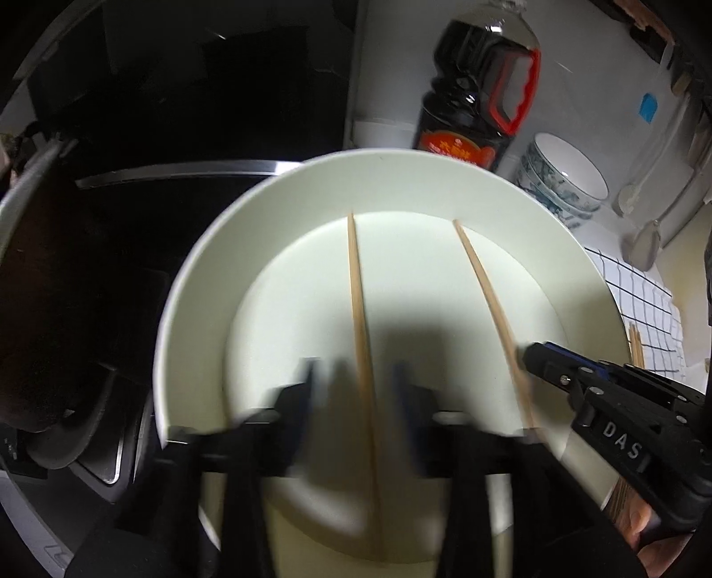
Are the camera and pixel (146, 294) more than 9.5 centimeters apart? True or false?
True.
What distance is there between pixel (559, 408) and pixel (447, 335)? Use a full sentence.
In the real scene, pixel (559, 408) and pixel (447, 335) are separated by 11.4 centimeters, point to point.
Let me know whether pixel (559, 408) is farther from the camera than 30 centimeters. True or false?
False.
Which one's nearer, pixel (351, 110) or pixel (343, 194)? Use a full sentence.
Between pixel (351, 110) and pixel (343, 194), the one more in the foreground is pixel (343, 194).
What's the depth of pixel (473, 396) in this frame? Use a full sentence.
In camera coordinates, pixel (473, 396) has a depth of 15.7 centimeters.
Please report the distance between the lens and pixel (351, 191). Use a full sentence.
The camera depth at pixel (351, 191) is 19.6 centimeters.
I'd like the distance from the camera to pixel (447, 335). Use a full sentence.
From the lens, pixel (447, 335) is about 17.6 centimeters away.
